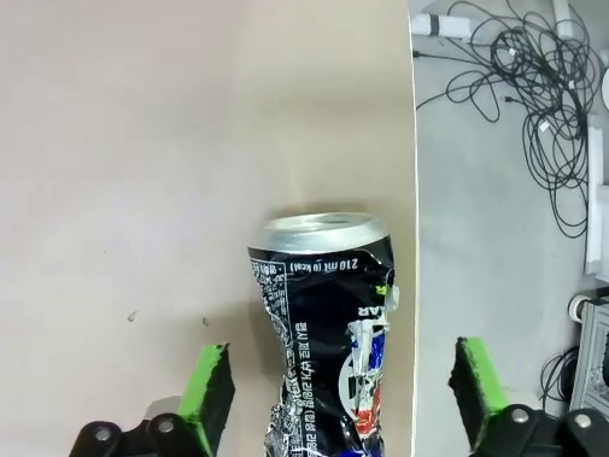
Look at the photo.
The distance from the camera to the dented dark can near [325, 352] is 146 mm.
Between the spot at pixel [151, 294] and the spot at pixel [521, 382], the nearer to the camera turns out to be the spot at pixel [151, 294].
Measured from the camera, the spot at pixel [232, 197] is 180 mm away.
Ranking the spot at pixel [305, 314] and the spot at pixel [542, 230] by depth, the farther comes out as the spot at pixel [542, 230].
